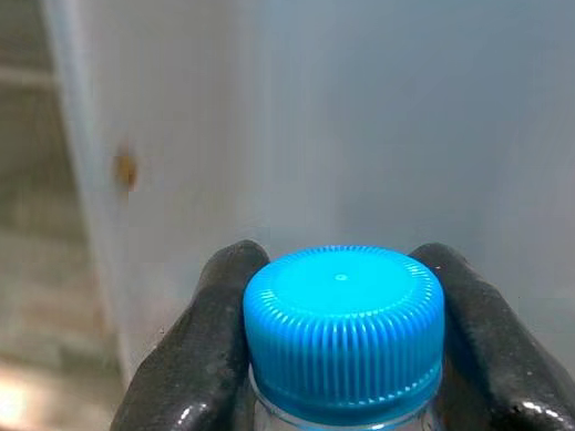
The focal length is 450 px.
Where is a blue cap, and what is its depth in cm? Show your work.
Pixel: (344, 321)
Endpoints: (247, 336), (442, 336)
Span in pixels = 442 − 247 = 195 px
True span ≈ 2.9 cm
Depth = focal length × true span ÷ span in pixels = 450 × 2.9 ÷ 195 = 6.7 cm
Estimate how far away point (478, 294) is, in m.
0.071
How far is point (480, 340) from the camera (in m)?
0.063
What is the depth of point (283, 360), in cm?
6.3
